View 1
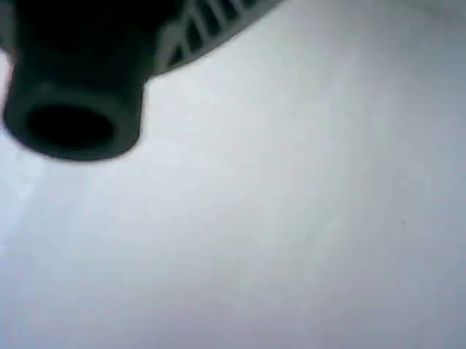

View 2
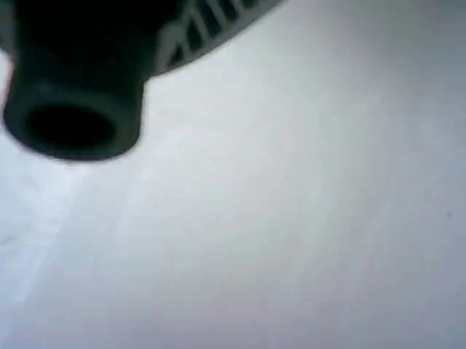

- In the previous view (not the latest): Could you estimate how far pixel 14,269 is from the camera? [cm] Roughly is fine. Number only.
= 22
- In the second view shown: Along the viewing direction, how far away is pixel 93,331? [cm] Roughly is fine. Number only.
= 23
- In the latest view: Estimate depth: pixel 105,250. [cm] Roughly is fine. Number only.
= 22
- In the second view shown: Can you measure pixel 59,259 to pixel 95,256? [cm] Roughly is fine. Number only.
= 2
